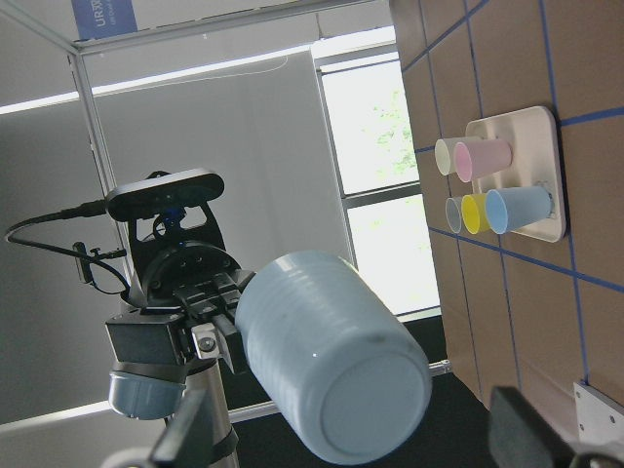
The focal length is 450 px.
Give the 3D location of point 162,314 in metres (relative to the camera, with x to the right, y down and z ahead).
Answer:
(-0.099, 0.053, 0.286)

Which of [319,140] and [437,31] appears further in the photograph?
[319,140]

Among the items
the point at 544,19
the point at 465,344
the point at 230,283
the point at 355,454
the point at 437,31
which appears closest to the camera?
the point at 355,454

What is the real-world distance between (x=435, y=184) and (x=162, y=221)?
3.376 feet

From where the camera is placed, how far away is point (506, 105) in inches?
31.95

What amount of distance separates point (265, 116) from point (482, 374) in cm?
176.8

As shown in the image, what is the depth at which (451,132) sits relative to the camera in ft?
3.553

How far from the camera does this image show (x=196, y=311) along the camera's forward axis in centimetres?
25.8

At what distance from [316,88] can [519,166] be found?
1.825 metres

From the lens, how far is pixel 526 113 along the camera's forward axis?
2.459 ft

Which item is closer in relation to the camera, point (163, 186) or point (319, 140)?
point (163, 186)

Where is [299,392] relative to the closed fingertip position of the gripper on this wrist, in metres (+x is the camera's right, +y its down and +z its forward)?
(-0.017, 0.000, 0.008)

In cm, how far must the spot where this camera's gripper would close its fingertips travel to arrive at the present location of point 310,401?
1.5

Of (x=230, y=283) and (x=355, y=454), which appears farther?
(x=230, y=283)

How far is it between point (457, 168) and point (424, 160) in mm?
465

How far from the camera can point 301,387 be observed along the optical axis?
167mm

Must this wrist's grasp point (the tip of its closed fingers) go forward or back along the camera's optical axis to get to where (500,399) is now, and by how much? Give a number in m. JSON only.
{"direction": "back", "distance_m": 0.023}

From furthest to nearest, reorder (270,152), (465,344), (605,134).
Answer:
(270,152), (465,344), (605,134)

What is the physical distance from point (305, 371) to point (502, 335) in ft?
3.255

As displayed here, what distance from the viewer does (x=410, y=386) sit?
178 mm

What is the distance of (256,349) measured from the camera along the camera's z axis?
20.4 cm

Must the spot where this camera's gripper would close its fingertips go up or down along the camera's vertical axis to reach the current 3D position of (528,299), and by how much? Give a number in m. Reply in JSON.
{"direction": "down", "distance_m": 0.075}

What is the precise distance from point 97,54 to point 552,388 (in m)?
1.458

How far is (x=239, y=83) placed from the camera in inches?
95.91

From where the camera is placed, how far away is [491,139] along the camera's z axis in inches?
33.02

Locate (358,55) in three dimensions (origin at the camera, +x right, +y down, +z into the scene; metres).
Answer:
(0.226, -0.984, 2.517)

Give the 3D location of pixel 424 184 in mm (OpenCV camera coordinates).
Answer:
(324, -141, 1367)
